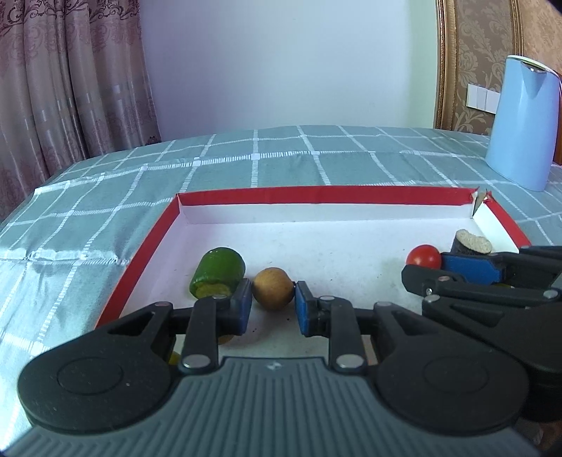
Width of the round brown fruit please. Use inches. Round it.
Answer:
1 in.
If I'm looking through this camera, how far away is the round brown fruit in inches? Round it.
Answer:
6 in.
